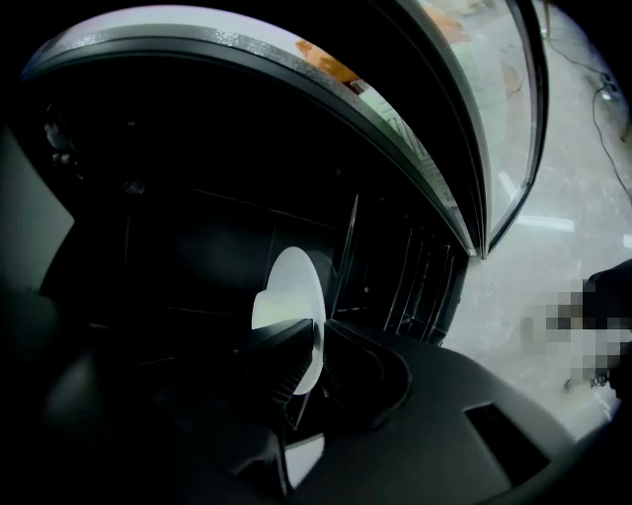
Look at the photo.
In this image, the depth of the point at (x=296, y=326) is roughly 9 cm.
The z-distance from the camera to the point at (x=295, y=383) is 8 cm.
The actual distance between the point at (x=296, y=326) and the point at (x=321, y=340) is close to 3 cm.
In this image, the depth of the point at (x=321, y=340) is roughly 10 cm.
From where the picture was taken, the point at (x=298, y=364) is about 8 cm away.
